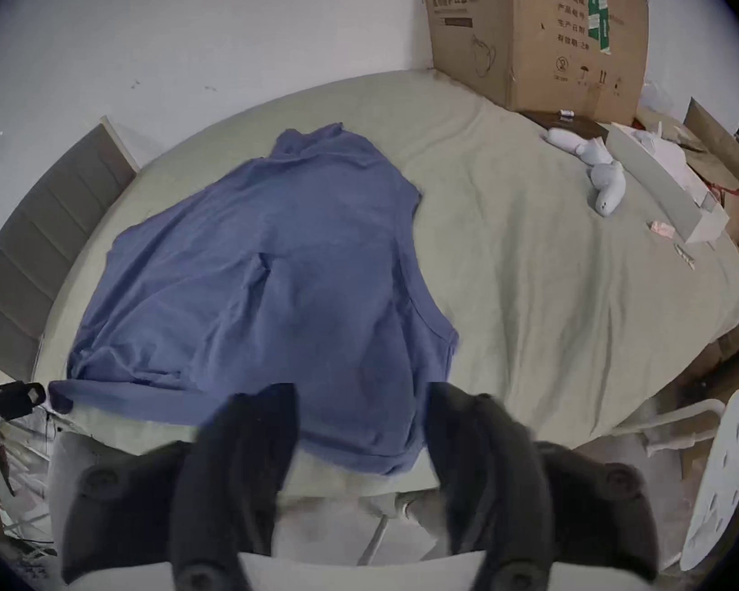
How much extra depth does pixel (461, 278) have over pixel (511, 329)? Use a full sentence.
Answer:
Depth-wise, pixel (461, 278) exceeds pixel (511, 329) by 3.6 centimetres.
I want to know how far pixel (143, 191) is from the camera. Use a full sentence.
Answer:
Pixel (143, 191) lies at roughly 59.4 centimetres from the camera.
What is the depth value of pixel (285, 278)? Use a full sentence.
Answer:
In this image, the depth of pixel (285, 278) is roughly 24.9 centimetres.
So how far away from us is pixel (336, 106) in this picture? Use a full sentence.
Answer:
The picture puts pixel (336, 106) at a depth of 56.1 centimetres.
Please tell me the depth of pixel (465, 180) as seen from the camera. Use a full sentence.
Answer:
The distance between the lens and pixel (465, 180) is 31.3 centimetres.
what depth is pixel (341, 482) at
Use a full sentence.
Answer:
Relative to the camera, pixel (341, 482) sits at a depth of 16.7 centimetres.
